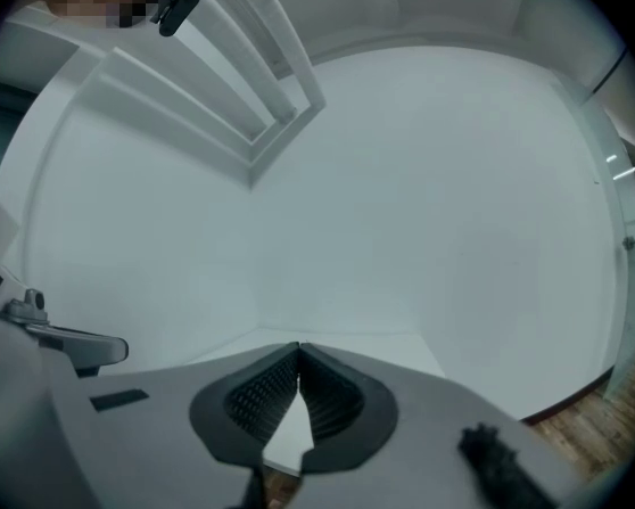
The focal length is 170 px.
Weighing the spot at pixel (295, 202) against the spot at pixel (321, 405) for camera distance, the nearer is the spot at pixel (321, 405).
The distance between the camera and the spot at pixel (330, 157) comes out to 79.0 cm.
Between the spot at pixel (147, 317) and the spot at pixel (335, 208), the one more in the foreground is the spot at pixel (147, 317).
In this image, the depth of the spot at pixel (183, 270) is roughly 53.4 cm.
